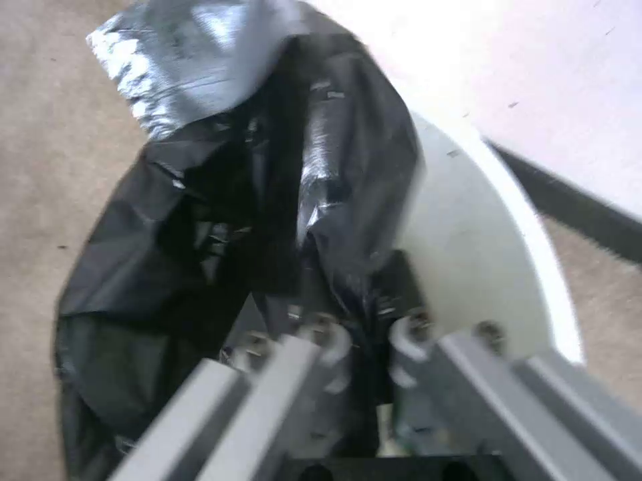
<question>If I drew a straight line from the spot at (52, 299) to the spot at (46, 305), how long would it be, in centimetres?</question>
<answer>0.9 cm</answer>
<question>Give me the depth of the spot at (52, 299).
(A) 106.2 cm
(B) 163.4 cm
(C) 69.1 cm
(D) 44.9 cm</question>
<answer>D</answer>
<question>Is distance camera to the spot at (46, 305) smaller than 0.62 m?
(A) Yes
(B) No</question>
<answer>A</answer>
